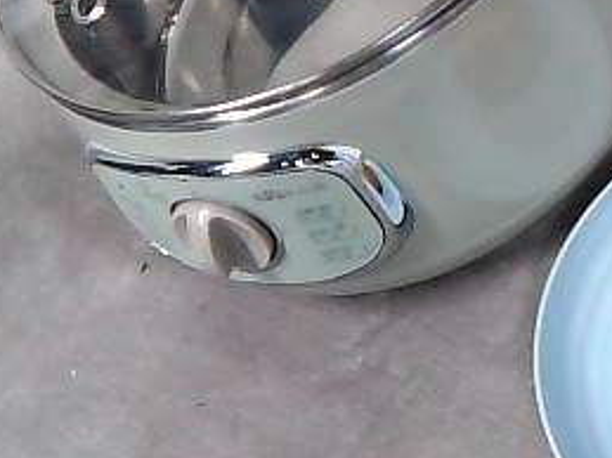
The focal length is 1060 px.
Camera-wise, the spot at <242, 133> or the spot at <487, 345>, which is closer?
spot at <242, 133>

If you stretched a string from the spot at <265, 301> straight to the spot at <348, 362>, how long would it be? Report lengths in inches. Number only.
2.1

Which of these two is further from the camera: the spot at <324, 140>, the spot at <348, 362>?
spot at <348, 362>

Give the depth of the spot at <202, 161> relative to the camera. Report lengths in inches. Number only.
14.2

what is distance of the spot at <265, 301> to the camera
Report lengths in inches. Number only.
18.4

depth of the spot at <254, 315>
Report lengths in inches. Number only.
18.3

